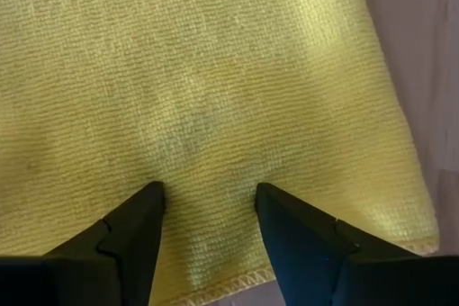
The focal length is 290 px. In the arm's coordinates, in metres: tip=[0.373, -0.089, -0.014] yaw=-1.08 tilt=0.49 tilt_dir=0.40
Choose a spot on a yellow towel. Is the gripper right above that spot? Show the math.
Yellow towel: at (89, 88)
Going straight down, the gripper lands at: (213, 197)
Gap right in the image ≈ -0.045 m
Gap up in the image ≈ 0.039 m
Image right, in the arm's axes = (cos(yaw), sin(yaw)) = (cos(-1.08), sin(-1.08)) = (0.471, -0.882)
Image up, in the arm's axes = (-sin(yaw), cos(yaw)) = (0.882, 0.471)
Move = gap right × image right + gap up × image up = -0.045 × (0.471, -0.882) + 0.039 × (0.882, 0.471) = (0.013, 0.058) m
Target = tip + move = (0.373, -0.089) + (0.013, 0.058) = (0.386, -0.031) m
Length of the move = √(0.013² + 0.058²) = 0.059 m
Lined up (within 0.02 m)? 0.059 ≥ 0.02, so no
